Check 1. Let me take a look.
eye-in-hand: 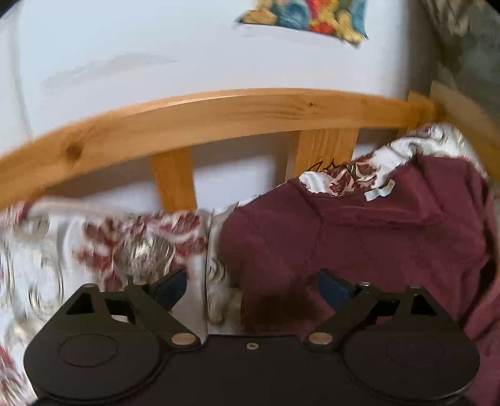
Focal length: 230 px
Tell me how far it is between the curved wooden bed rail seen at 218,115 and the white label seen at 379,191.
22.0 cm.

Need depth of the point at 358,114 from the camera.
30.8 cm.

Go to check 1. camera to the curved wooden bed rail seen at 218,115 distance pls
23.5 cm.

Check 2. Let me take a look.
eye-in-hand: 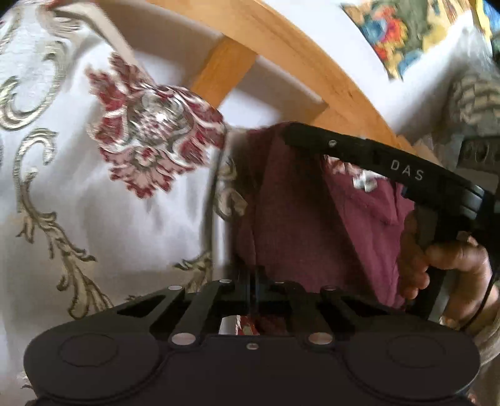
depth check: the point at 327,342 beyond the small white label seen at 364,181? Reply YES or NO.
NO.

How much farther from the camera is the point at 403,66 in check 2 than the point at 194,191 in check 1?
5.7 cm.

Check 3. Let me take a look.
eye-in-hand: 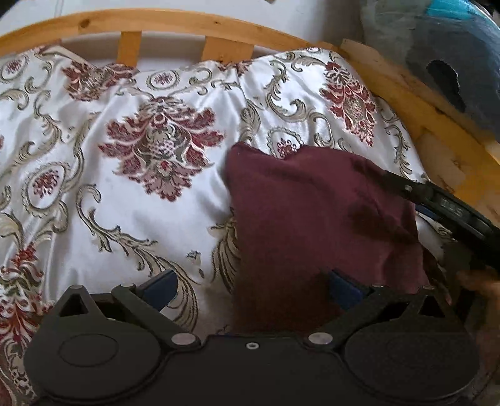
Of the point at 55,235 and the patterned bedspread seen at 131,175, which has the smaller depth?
The point at 55,235.

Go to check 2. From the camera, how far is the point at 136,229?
15.3 cm.

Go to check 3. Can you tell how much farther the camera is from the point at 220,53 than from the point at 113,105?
16.2 cm.

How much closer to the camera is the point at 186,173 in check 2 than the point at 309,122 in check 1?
8.9 cm.

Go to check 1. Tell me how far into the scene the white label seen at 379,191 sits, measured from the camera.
27.2 cm.

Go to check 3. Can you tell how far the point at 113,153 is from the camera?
23.8 cm.

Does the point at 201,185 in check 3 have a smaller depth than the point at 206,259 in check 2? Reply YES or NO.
NO.

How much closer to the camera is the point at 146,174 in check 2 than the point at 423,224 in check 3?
7.9 cm.

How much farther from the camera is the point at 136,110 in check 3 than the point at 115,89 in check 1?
6.9 cm.

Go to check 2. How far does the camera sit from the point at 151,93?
18.8 cm.

